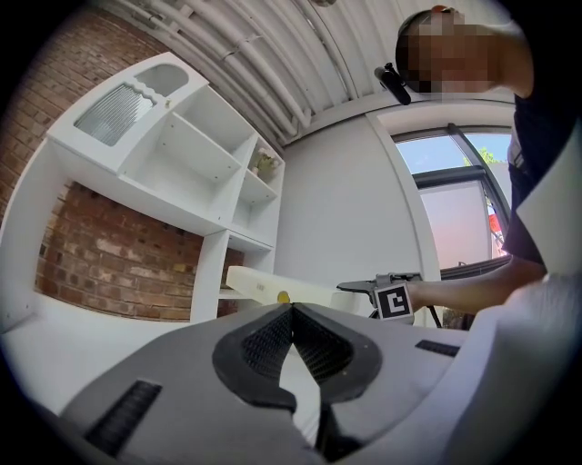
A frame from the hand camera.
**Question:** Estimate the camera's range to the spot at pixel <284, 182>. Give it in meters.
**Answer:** 1.462

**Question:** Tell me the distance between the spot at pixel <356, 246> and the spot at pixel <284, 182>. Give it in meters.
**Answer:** 1.026

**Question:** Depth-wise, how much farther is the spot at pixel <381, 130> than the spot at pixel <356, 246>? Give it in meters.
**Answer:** 0.161

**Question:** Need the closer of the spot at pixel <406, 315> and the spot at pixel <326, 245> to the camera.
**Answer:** spot at pixel <406, 315>

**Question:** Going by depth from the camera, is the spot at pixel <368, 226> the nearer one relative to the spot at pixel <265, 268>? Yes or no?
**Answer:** No

